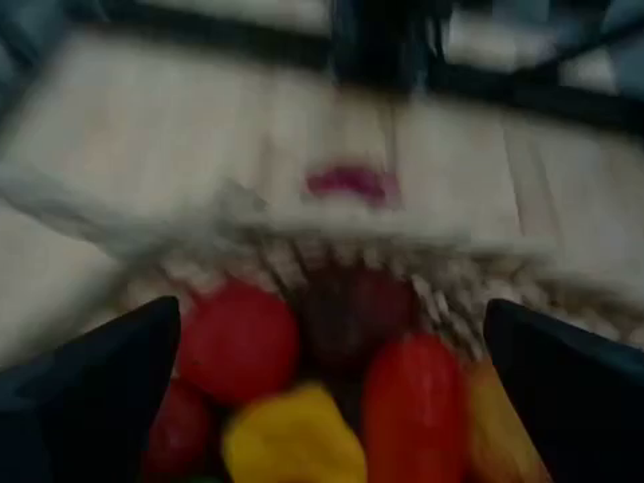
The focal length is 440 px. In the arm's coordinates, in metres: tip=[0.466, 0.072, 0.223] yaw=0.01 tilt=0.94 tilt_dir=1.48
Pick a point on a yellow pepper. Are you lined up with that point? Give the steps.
Yellow pepper: pixel (264, 454)
Going straight down, the gripper lands at: (287, 426)
Offset right in the image: about -0.011 m
Offset up in the image: about -0.013 m
Image right, in the arm's axes = (cos(yaw), sin(yaw)) = (cos(0.01), sin(0.01)) = (1.000, 0.010)
Image up, in the arm's axes = (-sin(yaw), cos(yaw)) = (-0.010, 1.000)
Move = offset right * image right + offset up * image up = -0.011 * (1.000, 0.010) + (-0.013) * (-0.010, 1.000) = (-0.011, -0.013) m
Target = tip + move = (0.466, 0.072) + (-0.011, -0.013) = (0.455, 0.059) m
Length of the move = sqrt((-0.011)^2 + (-0.013)^2) = 0.017 m
Lined up (within 0.02 m)? 0.017 < 0.02, so yes
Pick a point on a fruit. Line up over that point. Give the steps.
Fruit: pixel (503, 454)
Going straight down, the gripper lands at: (287, 426)
Offset right in the image: about 0.118 m
Offset up in the image: about -0.011 m
Image right, in the arm's axes = (cos(yaw), sin(yaw)) = (cos(0.01), sin(0.01)) = (1.000, 0.010)
Image up, in the arm's axes = (-sin(yaw), cos(yaw)) = (-0.010, 1.000)
Move = offset right * image right + offset up * image up = 0.118 * (1.000, 0.010) + (-0.011) * (-0.010, 1.000) = (0.118, -0.010) m
Target = tip + move = (0.466, 0.072) + (0.118, -0.010) = (0.584, 0.062) m
Length of the move = sqrt(0.118^2 + (-0.010)^2) = 0.118 m
Already lined up (within 0.02 m)? 0.118 >= 0.02, so no
